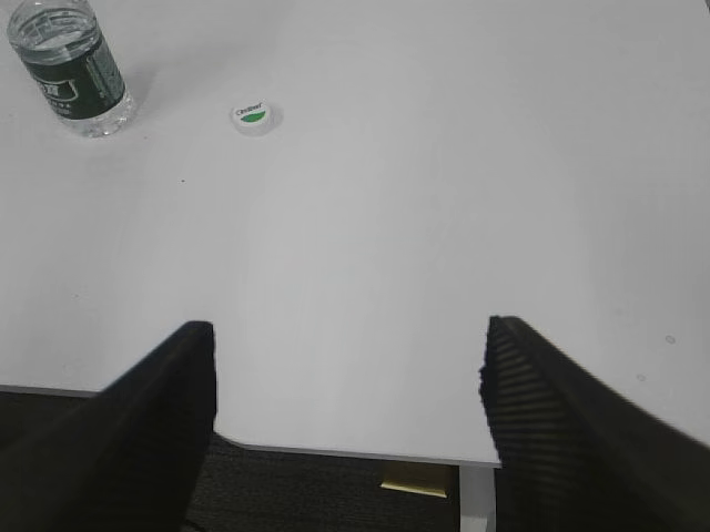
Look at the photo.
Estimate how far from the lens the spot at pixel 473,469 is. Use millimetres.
345 millimetres
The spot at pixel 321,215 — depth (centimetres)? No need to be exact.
40 centimetres
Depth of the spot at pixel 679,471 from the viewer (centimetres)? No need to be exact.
7 centimetres
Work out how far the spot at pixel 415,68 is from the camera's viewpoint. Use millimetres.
482 millimetres
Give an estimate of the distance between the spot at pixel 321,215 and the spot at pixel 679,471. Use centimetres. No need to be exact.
35 centimetres
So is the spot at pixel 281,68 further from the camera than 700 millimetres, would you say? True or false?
False
